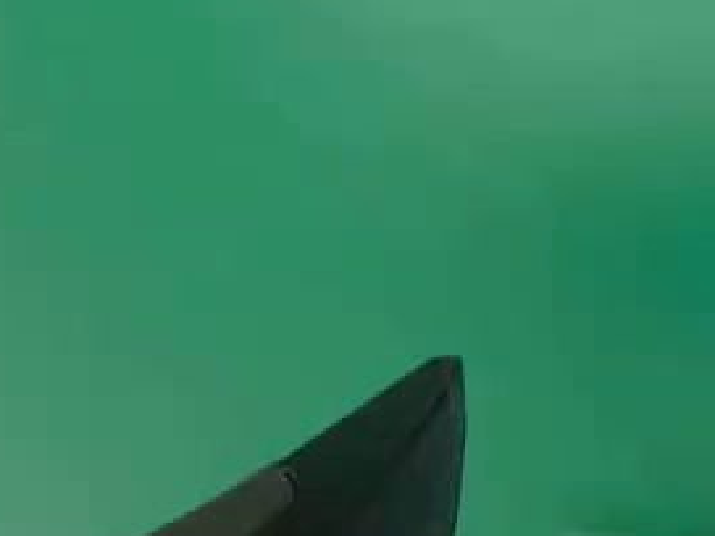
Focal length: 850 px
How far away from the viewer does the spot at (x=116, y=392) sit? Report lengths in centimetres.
I'd say 24.7 centimetres.
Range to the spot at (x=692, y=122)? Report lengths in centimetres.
That's 17.9 centimetres.
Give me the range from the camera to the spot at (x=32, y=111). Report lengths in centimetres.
The depth is 24.3 centimetres.
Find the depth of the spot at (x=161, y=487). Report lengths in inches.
Around 9.7 inches.
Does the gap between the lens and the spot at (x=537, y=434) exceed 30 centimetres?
No.
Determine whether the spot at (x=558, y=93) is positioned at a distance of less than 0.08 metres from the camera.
No.
